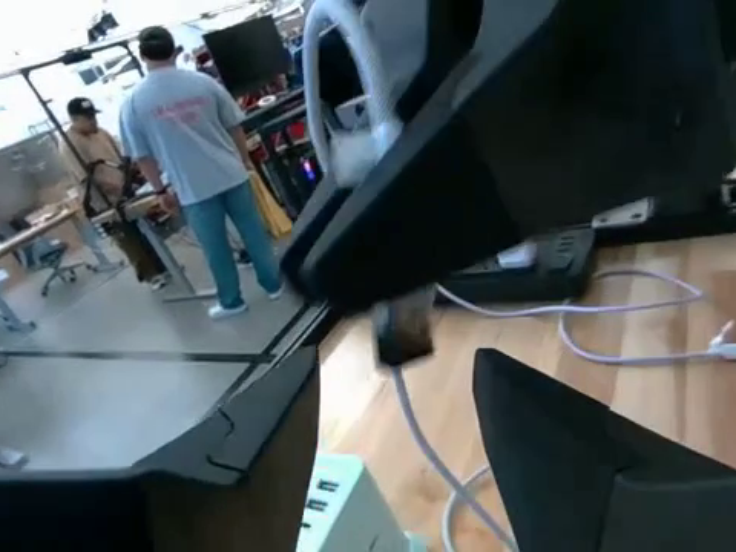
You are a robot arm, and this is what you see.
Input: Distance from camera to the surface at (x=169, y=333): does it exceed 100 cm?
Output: Yes.
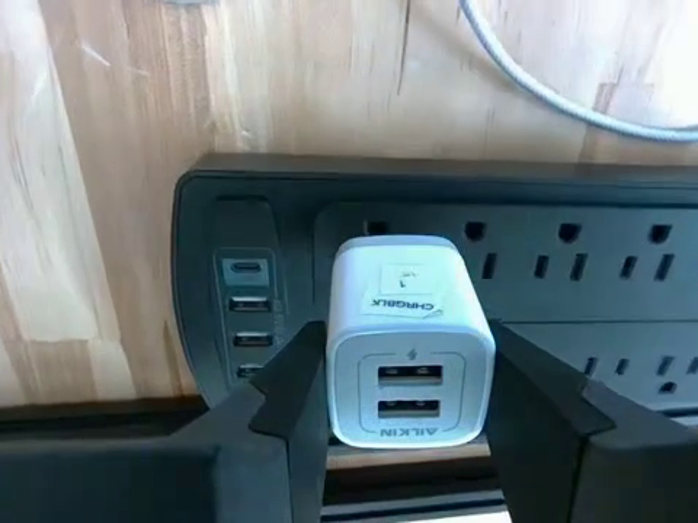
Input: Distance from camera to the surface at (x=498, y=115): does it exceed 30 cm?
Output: No.
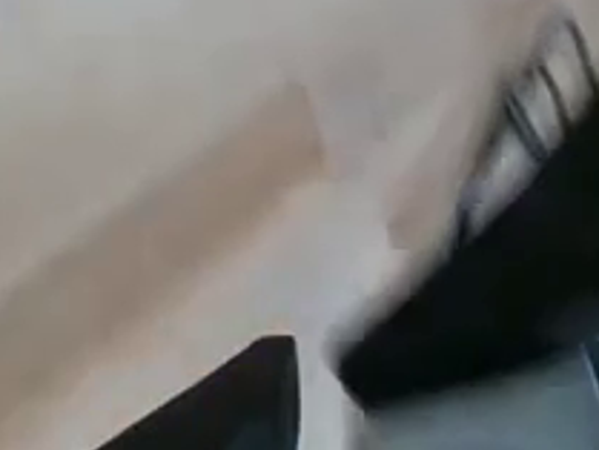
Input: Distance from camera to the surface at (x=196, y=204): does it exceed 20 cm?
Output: Yes.
